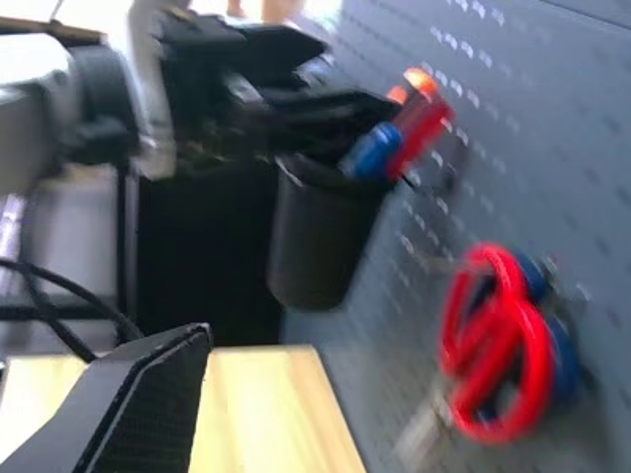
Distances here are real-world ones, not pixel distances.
A straight line from the spot at (362, 179) to the spot at (204, 38) would be 4.8 inches long.
Between the spot at (459, 367) and the spot at (337, 241), the greater distance from the camera belongs to the spot at (337, 241).
From the viewpoint of this photo, the spot at (366, 40) is 21.2 inches away.
As the crow flies, the spot at (524, 70) to the spot at (228, 412) is 15.4 inches.
